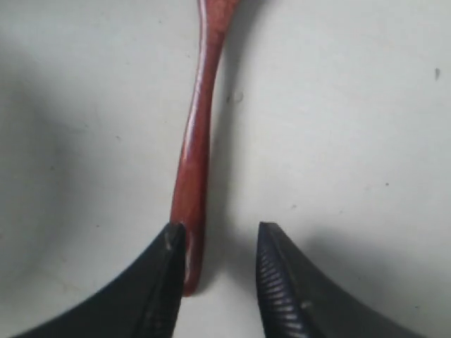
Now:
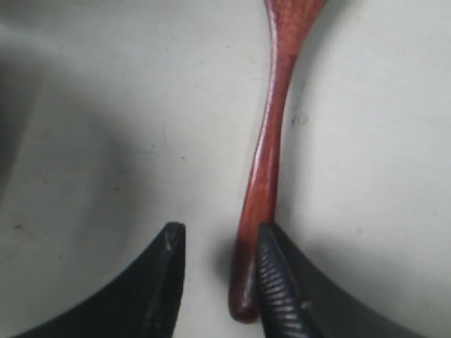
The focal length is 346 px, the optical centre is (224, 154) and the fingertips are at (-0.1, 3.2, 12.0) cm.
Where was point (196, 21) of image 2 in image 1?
out of view
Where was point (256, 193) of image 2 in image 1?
[186, 172]
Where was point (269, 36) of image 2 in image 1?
[198, 11]
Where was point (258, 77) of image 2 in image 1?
[191, 54]
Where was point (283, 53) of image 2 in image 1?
[211, 29]
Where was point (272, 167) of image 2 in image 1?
[202, 145]
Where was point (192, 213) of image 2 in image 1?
[126, 193]
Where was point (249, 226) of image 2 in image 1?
[181, 203]
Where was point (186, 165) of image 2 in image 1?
[120, 144]
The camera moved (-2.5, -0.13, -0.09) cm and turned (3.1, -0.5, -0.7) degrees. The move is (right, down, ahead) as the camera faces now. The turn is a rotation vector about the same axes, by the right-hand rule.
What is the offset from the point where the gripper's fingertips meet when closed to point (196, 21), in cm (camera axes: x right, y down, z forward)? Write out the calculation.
Match in image 1: out of view, so can't triangulate
Depth by eye ≈ 14.0 cm
Right of the camera = (x - centre x) * depth / focal length = (196 - 224) * 14.0 / 346 = -1.1 cm
Down from the camera = (y - centre y) * depth / focal length = (21 - 154) * 14.0 / 346 = -5.4 cm
From the fingertips = (right, down, depth) - fingertips = (-1.1, -5.4, 14.0) - (-0.1, 3.2, 12.0) = (-1.0, -8.6, 2.0) cm
Between the fingers? no
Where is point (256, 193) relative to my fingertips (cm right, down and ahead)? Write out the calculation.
Match in image 1: (186, 172)
Lens distortion: small
With the camera's turn undone = (186, 172) rotated by (-3.1, 0.5, 0.7) degrees = (189, 190)
Parallax in x = 189 - 256 = -67 px
Pixels from centre = 189 - 224 = -35 px
Depth = (focal length * move right - pixels from centre * move ahead) / parallax = (346 * (-2.5) - (-35) * (-0.09)) / (-67) = (-865 - 3.15) / (-67) = -868.15 / (-67) = 13.0 cm
Right of the camera = (x - centre x) * depth / focal length = (256 - 224) * 13.0 / 346 = 1.2 cm
Down from the camera = (y - centre y) * depth / focal length = (193 - 154) * 13.0 / 346 = 1.5 cm
From the fingertips = (right, down, depth) - fingertips = (1.2, 1.5, 13.0) - (-0.1, 3.2, 12.0) = (1.3, -1.7, 1.0) cm
Between the fingers? no
